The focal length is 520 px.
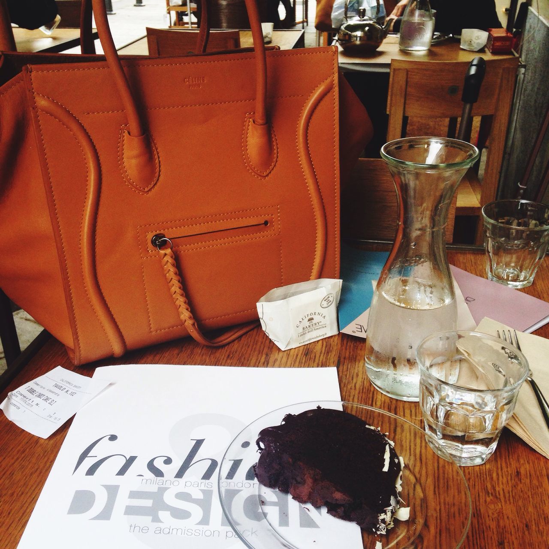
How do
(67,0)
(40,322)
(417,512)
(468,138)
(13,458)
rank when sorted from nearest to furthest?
(417,512)
(13,458)
(40,322)
(468,138)
(67,0)

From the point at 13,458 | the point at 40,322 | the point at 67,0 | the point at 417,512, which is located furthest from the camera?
the point at 67,0

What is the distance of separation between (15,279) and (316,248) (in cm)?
42

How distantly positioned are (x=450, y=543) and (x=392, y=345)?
0.22 m

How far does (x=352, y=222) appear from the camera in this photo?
3.47 ft

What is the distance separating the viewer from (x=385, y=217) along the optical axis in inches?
41.4

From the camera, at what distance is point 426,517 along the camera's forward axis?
1.53ft

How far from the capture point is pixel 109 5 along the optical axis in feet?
26.9

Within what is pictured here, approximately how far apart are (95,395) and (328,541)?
0.34 metres

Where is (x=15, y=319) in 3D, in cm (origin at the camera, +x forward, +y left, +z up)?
(211, 105, -18)

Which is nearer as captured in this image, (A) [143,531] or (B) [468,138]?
(A) [143,531]

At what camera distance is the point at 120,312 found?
2.29 ft

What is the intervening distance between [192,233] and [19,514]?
38 centimetres

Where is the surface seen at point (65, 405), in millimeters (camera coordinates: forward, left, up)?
(623, 250, -157)

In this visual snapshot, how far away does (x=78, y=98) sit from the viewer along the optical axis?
2.00 feet

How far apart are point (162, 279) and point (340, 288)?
9.9 inches

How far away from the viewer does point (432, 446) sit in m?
0.54

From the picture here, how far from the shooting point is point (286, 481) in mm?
494

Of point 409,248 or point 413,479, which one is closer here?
point 413,479

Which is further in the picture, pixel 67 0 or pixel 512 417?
pixel 67 0

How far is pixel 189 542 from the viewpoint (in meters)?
0.46

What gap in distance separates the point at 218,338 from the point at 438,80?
1189 millimetres

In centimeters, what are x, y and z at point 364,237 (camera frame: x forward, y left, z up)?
(106, -18, 7)
